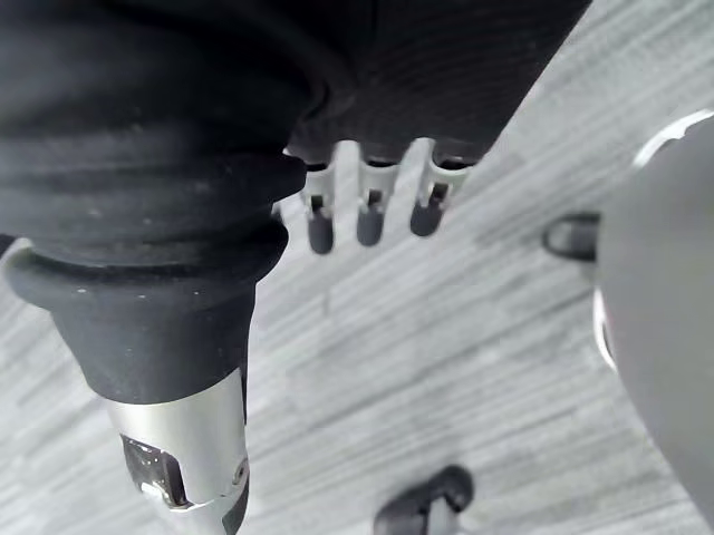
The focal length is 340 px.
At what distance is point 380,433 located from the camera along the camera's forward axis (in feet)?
1.768

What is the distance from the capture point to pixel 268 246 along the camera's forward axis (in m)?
0.068

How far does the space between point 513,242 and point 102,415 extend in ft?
2.969

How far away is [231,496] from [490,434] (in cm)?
47.2

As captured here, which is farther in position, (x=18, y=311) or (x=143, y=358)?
(x=18, y=311)

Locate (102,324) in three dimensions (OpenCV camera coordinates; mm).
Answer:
(-45, 8, 62)

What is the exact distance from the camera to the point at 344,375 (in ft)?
1.829

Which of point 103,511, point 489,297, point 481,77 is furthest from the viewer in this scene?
point 103,511

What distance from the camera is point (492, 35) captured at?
6.9 cm

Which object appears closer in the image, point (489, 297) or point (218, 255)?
point (218, 255)

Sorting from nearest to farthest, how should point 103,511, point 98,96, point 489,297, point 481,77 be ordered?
point 98,96, point 481,77, point 489,297, point 103,511

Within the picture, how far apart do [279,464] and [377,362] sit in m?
0.269

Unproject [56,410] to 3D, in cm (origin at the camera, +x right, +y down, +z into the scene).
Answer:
(-70.5, 31.3, 80.0)

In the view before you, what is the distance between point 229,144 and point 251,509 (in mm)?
747

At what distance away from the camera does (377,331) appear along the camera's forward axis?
0.539 m

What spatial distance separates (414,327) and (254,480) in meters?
0.419

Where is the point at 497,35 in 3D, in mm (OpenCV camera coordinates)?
(31, -51, 69)

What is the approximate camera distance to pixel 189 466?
101 mm

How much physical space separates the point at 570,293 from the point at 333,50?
1.629 feet

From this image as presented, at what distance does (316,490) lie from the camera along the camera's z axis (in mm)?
578

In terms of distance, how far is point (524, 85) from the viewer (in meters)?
0.087

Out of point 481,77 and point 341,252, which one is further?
point 341,252

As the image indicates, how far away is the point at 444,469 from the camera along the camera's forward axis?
1.665ft
